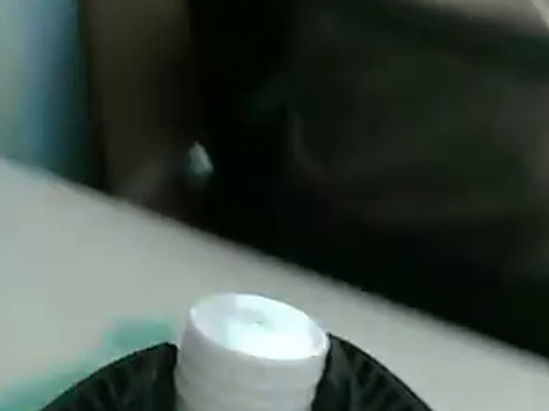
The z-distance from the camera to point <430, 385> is 47 centimetres.
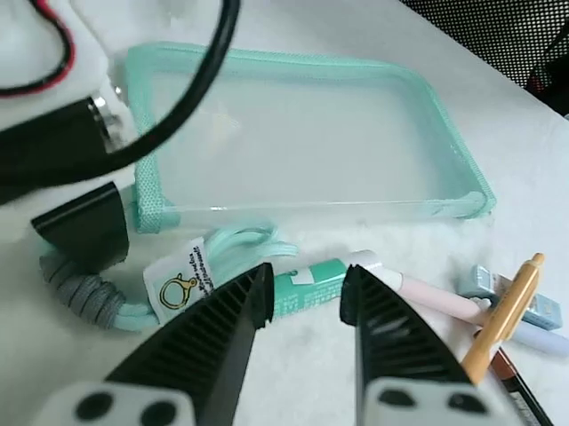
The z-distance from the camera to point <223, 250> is 19 centimetres.
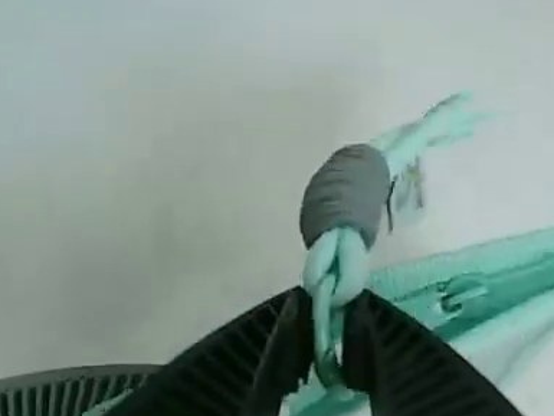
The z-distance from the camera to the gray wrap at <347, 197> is 14 centimetres.
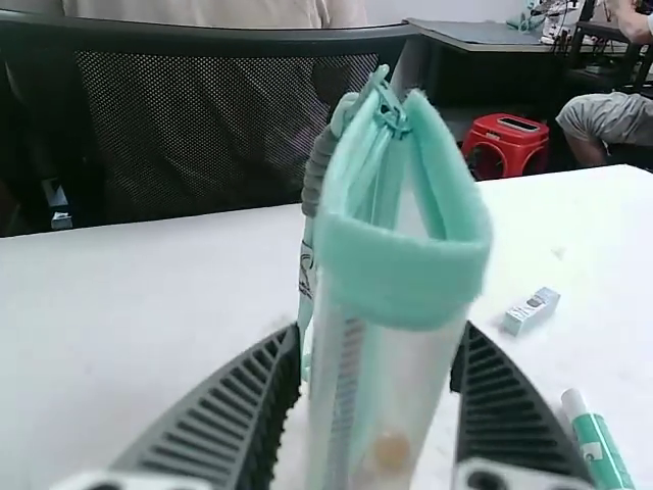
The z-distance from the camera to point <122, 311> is 29 centimetres.
